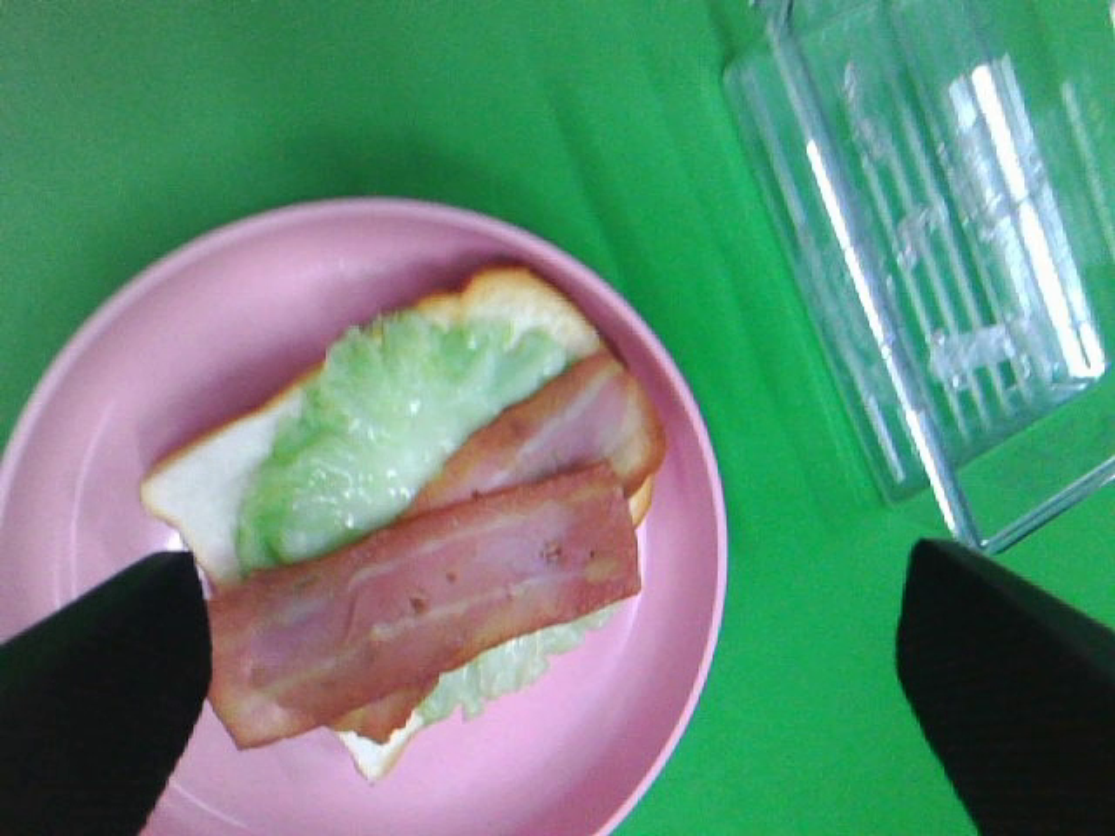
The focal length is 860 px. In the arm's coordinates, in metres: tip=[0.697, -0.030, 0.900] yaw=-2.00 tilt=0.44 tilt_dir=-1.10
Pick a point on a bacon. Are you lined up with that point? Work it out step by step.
Bacon: pixel (323, 636)
Going straight down, the gripper lands at: (413, 473)
Gap right in the picture ≈ -0.024 m
Gap up in the picture ≈ -0.045 m
Picture right, in the arm's axes = (cos(yaw), sin(yaw)) = (cos(-2.00), sin(-2.00)) = (-0.416, -0.909)
Picture up, in the arm's axes = (-sin(yaw), cos(yaw)) = (0.909, -0.416)
Move = gap right * picture right + gap up * picture up = -0.024 * (-0.416, -0.909) + (-0.045) * (0.909, -0.416) = (-0.031, 0.041) m
New position = tip + move = (0.697, -0.030) + (-0.031, 0.041) = (0.666, 0.011) m
Length of the move = sqrt((-0.031)^2 + 0.041^2) = 0.051 m
Lined up (within 0.02 m)? 0.051 >= 0.02, so no
